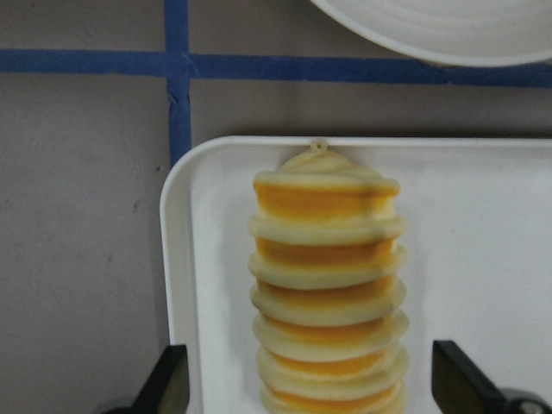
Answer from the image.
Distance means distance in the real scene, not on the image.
How far would I have to move to get from the spot at pixel (341, 69) to the spot at pixel (175, 103) in a straight line? Answer: 74 mm
Give an estimate of the distance between the spot at pixel (202, 338) and the spot at pixel (51, 152). Answer: 116 mm
Guess how far the spot at pixel (51, 152) is from the lens. Answer: 185 mm
what is distance of the spot at pixel (175, 103) to the camera Answer: 177 mm
